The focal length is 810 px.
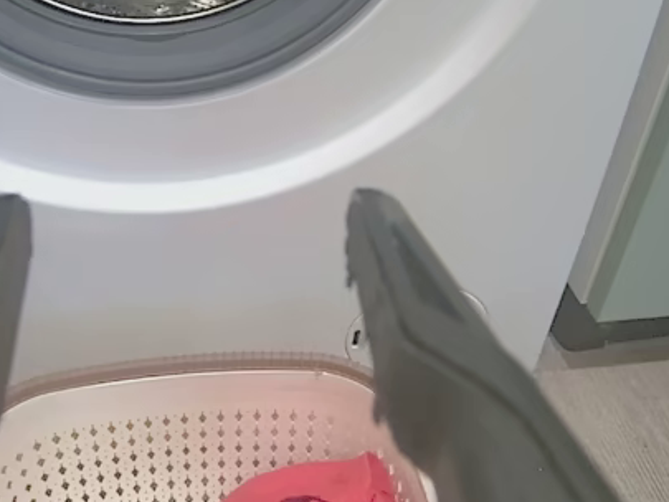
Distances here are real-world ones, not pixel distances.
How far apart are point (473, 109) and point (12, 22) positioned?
0.949ft

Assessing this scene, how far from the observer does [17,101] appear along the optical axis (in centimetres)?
48.3

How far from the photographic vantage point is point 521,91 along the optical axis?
52.3cm

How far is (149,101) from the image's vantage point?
506 mm

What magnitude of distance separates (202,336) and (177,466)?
95 millimetres

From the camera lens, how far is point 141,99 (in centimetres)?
50.4

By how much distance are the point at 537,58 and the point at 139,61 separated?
0.244 meters

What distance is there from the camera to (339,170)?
1.782 feet

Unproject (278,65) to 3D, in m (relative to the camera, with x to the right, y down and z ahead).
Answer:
(-0.036, -0.117, 0.507)

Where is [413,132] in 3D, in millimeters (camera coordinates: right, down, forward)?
(49, -76, 531)

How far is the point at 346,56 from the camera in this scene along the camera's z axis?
50.6 centimetres

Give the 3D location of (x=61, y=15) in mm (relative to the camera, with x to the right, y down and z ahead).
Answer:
(-167, -143, 471)

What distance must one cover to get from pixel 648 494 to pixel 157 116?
1.594 feet

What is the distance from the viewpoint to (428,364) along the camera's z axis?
0.270 feet

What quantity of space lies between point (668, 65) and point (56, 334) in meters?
0.467

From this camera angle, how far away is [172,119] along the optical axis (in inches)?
20.33

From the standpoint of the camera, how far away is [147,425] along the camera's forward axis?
1.914ft

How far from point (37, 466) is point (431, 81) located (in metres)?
0.372
